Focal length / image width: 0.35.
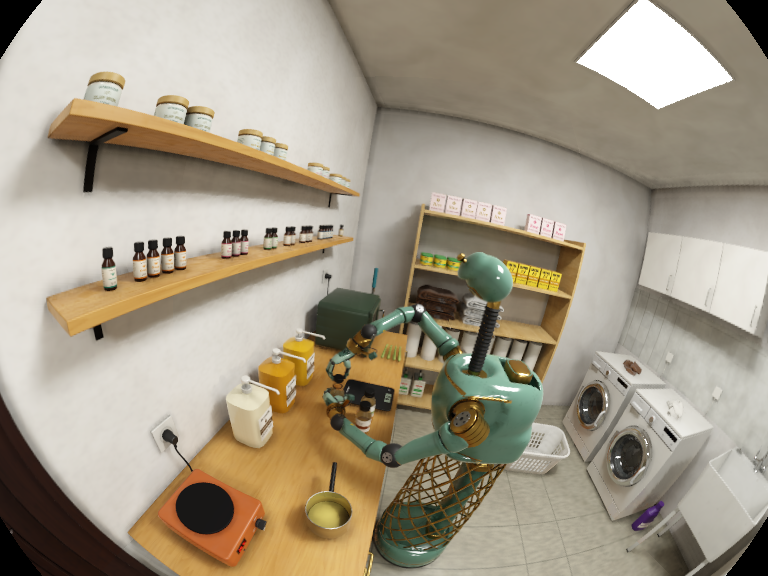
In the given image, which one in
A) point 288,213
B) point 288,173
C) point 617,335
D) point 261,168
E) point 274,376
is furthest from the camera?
point 617,335

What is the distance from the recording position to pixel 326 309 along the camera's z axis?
54.30 inches

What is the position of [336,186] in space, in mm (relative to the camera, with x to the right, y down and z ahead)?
(-208, -444, 1109)

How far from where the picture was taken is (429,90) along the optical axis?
1.551 m

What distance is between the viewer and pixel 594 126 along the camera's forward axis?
125.5cm

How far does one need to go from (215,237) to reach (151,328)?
0.305m

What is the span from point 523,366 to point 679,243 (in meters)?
2.092

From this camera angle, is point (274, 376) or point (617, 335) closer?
point (274, 376)

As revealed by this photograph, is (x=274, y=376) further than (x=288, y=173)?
Yes

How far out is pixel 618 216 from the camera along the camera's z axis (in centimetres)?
187.4

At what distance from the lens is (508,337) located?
212.4 cm

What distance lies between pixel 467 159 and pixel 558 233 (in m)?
0.973

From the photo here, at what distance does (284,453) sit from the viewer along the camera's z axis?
28.16 inches

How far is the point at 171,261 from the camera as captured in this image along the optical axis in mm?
407

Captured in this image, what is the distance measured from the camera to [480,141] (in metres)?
1.959

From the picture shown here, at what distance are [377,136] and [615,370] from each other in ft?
9.297

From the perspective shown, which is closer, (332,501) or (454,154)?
(332,501)

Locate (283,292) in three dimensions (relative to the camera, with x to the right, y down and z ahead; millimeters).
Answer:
(-444, 20, 1134)

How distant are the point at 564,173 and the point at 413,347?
2.081 metres

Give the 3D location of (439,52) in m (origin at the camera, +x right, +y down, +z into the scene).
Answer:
(0.303, -1.287, 1.053)

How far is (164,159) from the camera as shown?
39.0 centimetres

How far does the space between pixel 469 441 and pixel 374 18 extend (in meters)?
1.683

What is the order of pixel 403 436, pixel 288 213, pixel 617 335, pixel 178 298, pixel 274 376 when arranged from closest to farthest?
pixel 178 298, pixel 274 376, pixel 288 213, pixel 403 436, pixel 617 335
